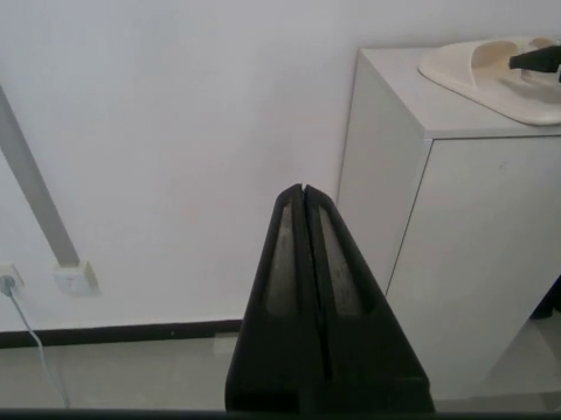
Relative to the camera, the point at 452,240 sits at a depth of 456 mm.
Of the cream slippers at 501,79 and the point at 60,340, the camera is closer to the cream slippers at 501,79.
Between the point at 149,275 and the point at 113,216, the one more in the foreground is the point at 113,216.
The point at 417,277 lies at a distance from the cream slippers at 501,79 of about 258 mm.
